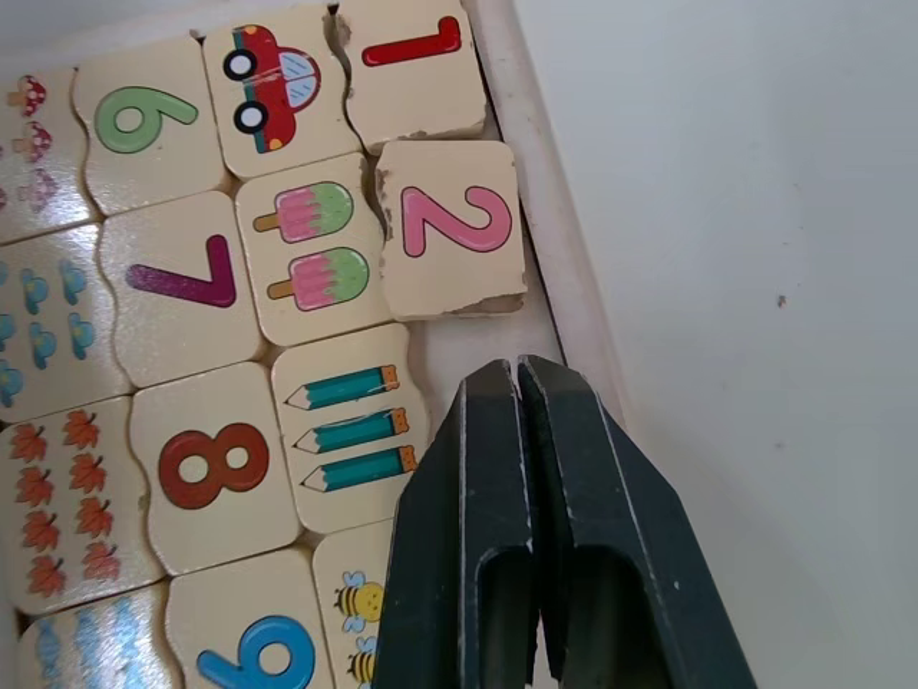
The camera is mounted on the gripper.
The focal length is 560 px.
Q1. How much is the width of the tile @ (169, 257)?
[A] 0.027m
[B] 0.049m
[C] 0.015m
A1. A

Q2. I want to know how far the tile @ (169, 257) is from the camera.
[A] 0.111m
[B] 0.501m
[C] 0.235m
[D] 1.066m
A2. A

